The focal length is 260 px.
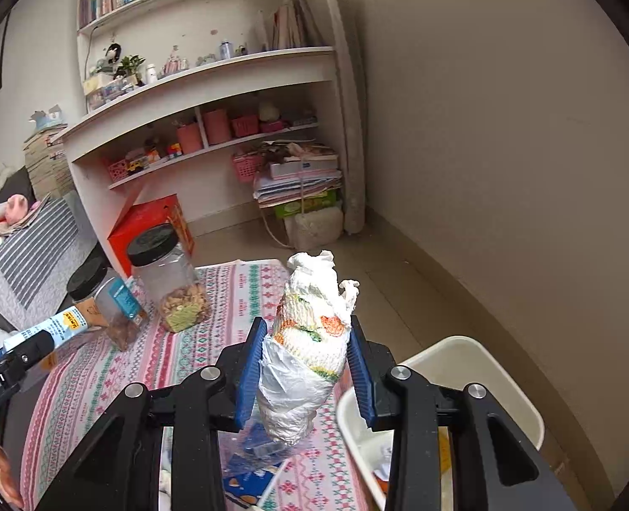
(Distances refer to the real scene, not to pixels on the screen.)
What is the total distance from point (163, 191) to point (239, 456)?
1.229 meters

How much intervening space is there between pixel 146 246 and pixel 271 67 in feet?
2.202

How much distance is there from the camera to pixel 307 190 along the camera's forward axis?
35.67 inches

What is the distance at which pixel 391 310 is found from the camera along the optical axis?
0.724 metres

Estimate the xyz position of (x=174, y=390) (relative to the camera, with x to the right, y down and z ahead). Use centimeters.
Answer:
(-4.6, 4.4, 6.8)

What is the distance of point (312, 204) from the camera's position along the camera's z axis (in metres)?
0.936

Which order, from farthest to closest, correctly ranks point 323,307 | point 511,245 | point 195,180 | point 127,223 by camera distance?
point 195,180, point 127,223, point 511,245, point 323,307

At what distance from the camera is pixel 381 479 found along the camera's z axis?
335 mm

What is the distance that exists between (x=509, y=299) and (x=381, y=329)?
35.3 centimetres

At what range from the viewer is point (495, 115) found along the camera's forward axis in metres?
0.375

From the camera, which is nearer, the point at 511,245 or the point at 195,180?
the point at 511,245

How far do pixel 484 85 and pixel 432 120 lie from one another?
21.0 centimetres

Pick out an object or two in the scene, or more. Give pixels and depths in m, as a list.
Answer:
- cream trash bin [488, 365]: 0.275 m
- blue wrapper [252, 462]: 0.193 m

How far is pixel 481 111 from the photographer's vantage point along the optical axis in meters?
0.405

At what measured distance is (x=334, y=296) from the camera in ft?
0.357

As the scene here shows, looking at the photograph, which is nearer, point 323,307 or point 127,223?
point 323,307

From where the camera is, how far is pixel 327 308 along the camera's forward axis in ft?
0.342

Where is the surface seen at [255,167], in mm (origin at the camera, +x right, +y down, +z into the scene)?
(-249, -375, 1035)
